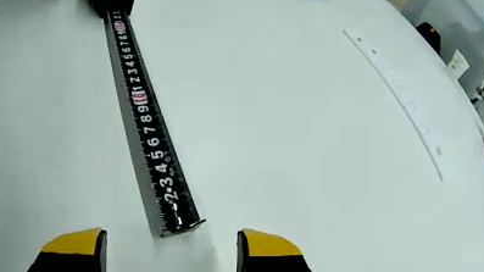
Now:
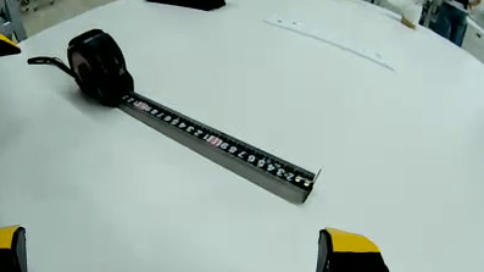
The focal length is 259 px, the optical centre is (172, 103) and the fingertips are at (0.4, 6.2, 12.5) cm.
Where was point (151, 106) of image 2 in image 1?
[126, 32]
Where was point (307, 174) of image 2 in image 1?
[191, 211]
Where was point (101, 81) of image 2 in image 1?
out of view
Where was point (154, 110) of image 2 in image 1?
[124, 36]
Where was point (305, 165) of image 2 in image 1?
[198, 200]
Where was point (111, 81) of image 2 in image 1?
out of view
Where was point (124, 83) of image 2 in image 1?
out of view
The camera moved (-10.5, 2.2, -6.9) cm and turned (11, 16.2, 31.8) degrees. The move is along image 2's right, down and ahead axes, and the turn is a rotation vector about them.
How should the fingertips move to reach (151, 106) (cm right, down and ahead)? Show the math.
In image 1: (126, 32)
Lens distortion: small
Corrected for the turn = (126, 32) rotated by (-11, -16.2, -31.8) degrees = (29, 135)
Disparity in x = 29 - 151 = -122 px
Pixels from centre = 29 - 172 = -143 px
Depth = (focal length * move right - pixels from centre * move ahead) / disparity = (259 * (-10.5) - (-143) * (-6.9)) / (-122) = (-2719.5 - 986.7) / (-122) = -3706.2 / (-122) = 30.4 cm
Right of the camera = (x - centre x) * depth / focal length = (151 - 172) * 30.4 / 259 = -2.5 cm
Down from the camera = (y - centre y) * depth / focal length = (106 - 103) * 30.4 / 259 = 0.4 cm
Offset = (right, down, depth) - fingertips = (-2.5, 0.4, 30.4) - (0.4, 6.2, 12.5) = (-2.9, -5.8, 17.9) cm
Is that point where the fingertips would close? no
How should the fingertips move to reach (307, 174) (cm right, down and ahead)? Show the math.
In image 1: (191, 211)
Lens distortion: too large to triangulate
Depth by eye: about 19.9 cm
Right of the camera: about 11.9 cm
Down from the camera: about 6.2 cm
Offset = (right, down, depth) - fingertips = (11.9, 6.2, 19.9) - (0.4, 6.2, 12.5) = (11.5, 0.0, 7.4) cm
Is that point where the fingertips would close? no
